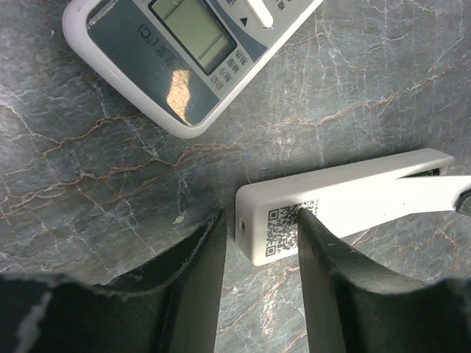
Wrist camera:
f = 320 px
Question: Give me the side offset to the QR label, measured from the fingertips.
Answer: 1 centimeter to the right

